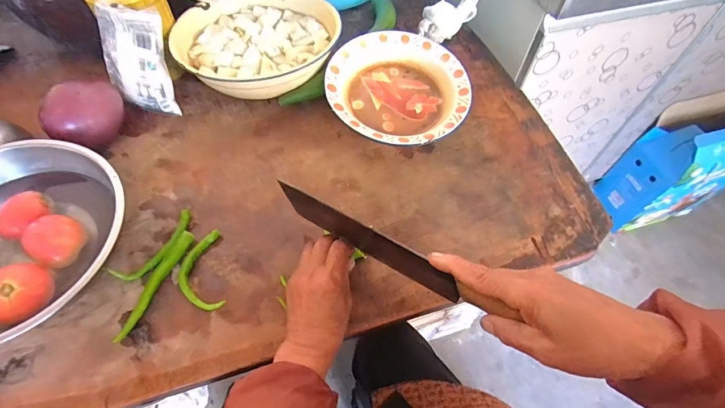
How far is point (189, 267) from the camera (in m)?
0.424
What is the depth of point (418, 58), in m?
0.532
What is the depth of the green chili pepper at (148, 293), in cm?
42.4
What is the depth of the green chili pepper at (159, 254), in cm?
44.6
